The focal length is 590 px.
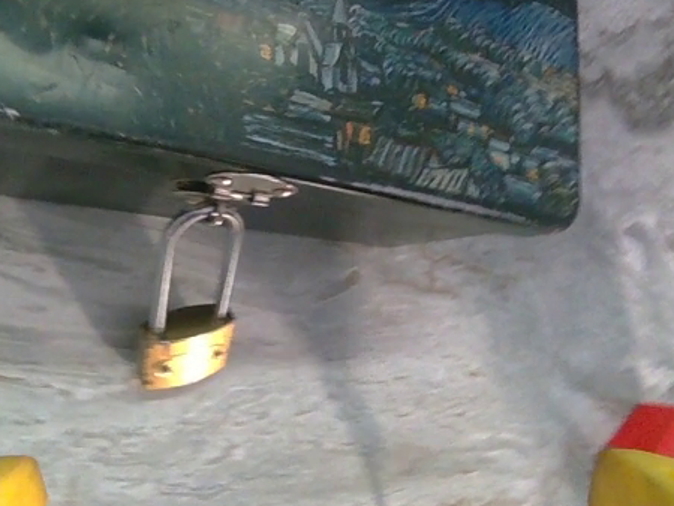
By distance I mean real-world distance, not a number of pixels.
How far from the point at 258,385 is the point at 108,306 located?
0.209 ft

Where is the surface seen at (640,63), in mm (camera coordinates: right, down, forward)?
(207, -129, 413)

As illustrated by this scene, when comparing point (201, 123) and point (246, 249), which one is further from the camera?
point (246, 249)

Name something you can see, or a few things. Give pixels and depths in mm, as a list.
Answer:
- padlock [186,349]: 180 mm
- little metal catch [238,186]: 137 mm
- grey bench [44,415]: 175 mm
- painted box [418,56]: 161 mm

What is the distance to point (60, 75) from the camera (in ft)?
0.35

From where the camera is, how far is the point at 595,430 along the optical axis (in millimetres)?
348

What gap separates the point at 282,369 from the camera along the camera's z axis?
0.743 ft

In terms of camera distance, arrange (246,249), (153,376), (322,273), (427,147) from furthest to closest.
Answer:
(322,273) > (246,249) > (153,376) > (427,147)

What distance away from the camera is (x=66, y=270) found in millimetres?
182

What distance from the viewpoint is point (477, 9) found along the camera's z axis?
177 mm

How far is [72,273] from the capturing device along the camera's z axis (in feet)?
0.60

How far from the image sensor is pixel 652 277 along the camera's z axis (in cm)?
40.1

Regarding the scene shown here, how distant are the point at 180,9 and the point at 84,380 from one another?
0.12 m

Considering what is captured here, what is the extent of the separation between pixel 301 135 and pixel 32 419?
12.1 centimetres

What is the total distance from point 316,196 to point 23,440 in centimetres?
11.6

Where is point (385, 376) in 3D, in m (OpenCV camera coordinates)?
(0.021, 0.054, 0.257)

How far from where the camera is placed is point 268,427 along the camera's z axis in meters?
0.22

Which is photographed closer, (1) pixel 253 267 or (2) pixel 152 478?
(2) pixel 152 478
